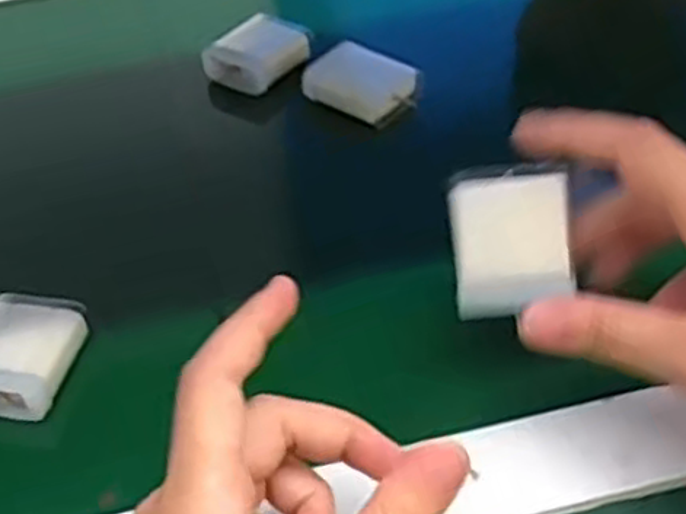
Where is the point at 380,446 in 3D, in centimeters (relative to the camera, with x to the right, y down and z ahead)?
(1.1, 5.8, 29.3)

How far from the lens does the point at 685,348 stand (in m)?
0.30

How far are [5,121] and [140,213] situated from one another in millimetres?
343

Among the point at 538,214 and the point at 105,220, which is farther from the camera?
the point at 105,220

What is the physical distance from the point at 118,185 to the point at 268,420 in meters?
1.85

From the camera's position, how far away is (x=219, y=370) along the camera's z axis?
0.26m

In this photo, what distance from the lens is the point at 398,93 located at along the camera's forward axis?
1.686ft

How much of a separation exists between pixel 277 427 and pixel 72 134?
1831mm

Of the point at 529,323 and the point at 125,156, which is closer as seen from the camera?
the point at 529,323

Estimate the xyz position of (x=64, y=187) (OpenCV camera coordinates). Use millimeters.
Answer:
(-601, -151, 2045)

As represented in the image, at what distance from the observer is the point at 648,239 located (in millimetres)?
356

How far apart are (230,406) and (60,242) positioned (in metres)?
1.91

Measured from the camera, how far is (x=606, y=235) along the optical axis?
0.36 m

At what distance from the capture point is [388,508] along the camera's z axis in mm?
244

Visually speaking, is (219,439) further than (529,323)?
No

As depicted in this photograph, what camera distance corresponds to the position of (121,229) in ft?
6.89

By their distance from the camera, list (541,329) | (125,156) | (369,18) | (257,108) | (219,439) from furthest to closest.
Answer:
(125,156)
(369,18)
(257,108)
(541,329)
(219,439)

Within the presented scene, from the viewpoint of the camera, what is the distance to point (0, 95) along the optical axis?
1.93 metres

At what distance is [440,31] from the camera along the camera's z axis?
132.1 cm

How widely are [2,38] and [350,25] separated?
0.82 meters

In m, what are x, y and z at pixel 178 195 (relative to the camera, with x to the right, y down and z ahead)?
(-0.360, -0.134, 2.082)

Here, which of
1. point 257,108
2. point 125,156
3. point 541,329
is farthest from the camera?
point 125,156

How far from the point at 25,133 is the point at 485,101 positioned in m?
1.08
